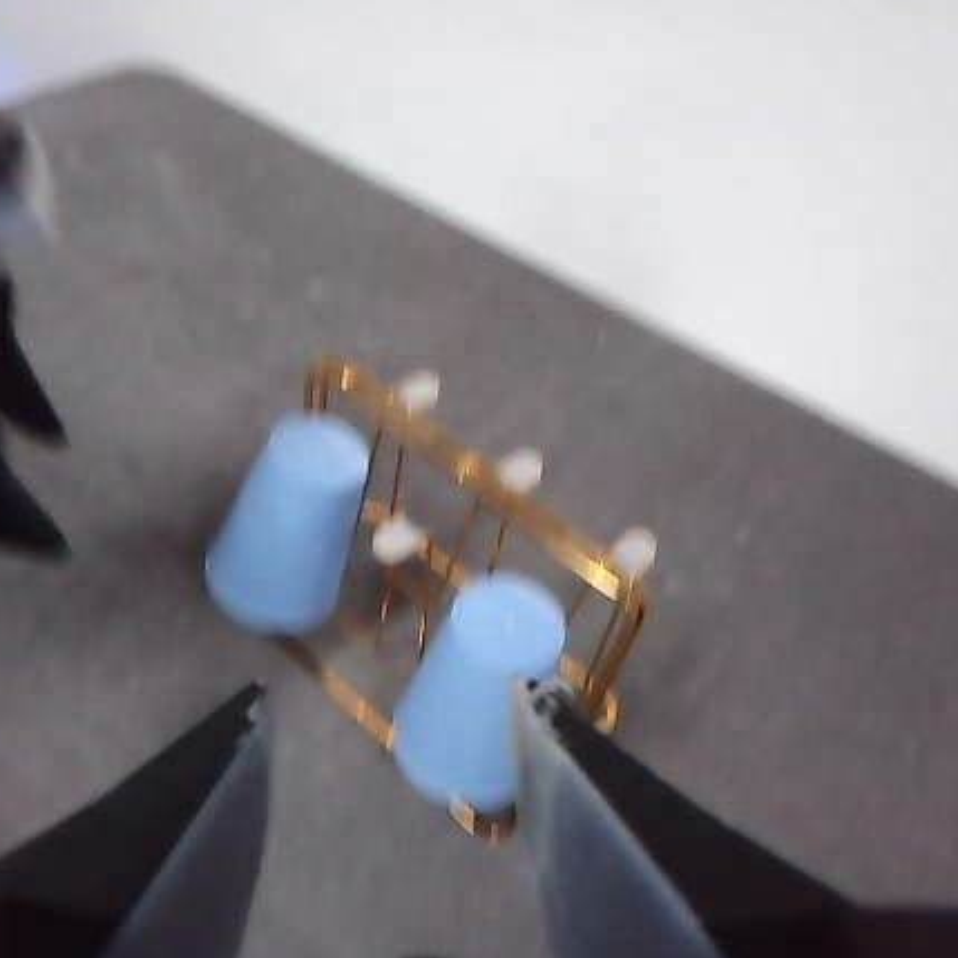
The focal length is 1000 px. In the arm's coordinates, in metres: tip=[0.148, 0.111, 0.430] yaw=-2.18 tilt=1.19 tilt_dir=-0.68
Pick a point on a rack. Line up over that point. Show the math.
Rack: at (575, 548)
Spot straight below the gripper: below the picture
Error right in the picture: about 0.122 m
Error up in the picture: about 0.271 m
Picture right, in the arm's axes = (cos(yaw), sin(yaw)) = (cos(-2.18), sin(-2.18)) = (-0.572, -0.820)
Picture up, in the arm's axes = (-sin(yaw), cos(yaw)) = (0.820, -0.572)
Move = error right * picture right + error up * picture up = 0.122 * (-0.572, -0.820) + 0.271 * (0.820, -0.572) = (0.152, -0.255) m
Goal = tip + move = (0.148, 0.111) + (0.152, -0.255) = (0.300, -0.144) m
Length of the move = sqrt(0.152^2 + (-0.255)^2) = 0.297 m
Lined up before the move (within 0.02 m)? 0.297 >= 0.02, so no
